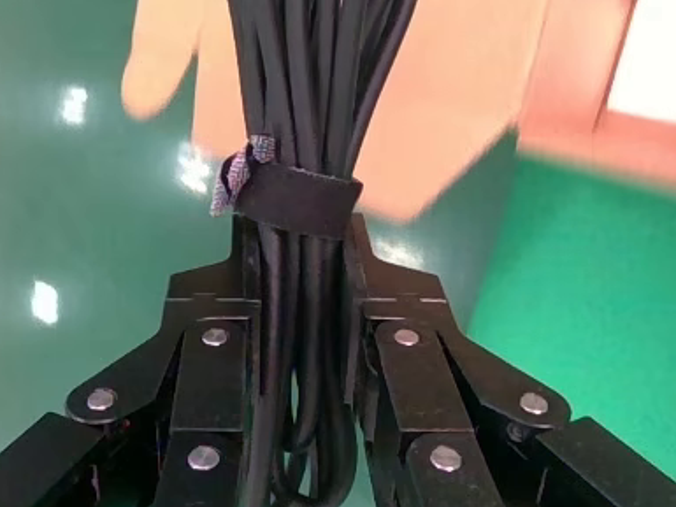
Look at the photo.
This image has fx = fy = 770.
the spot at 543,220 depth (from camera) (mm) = 314
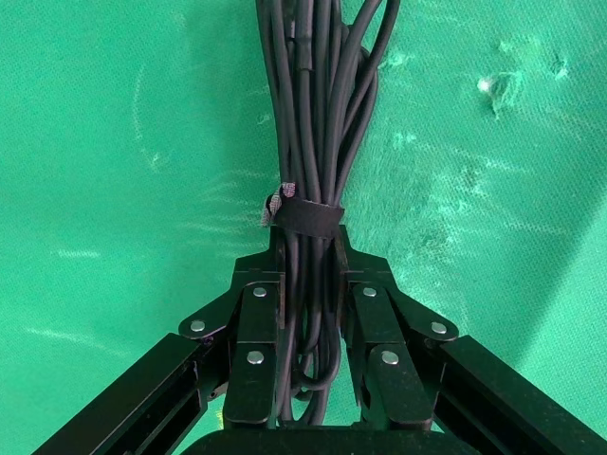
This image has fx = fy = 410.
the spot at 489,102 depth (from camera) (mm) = 152
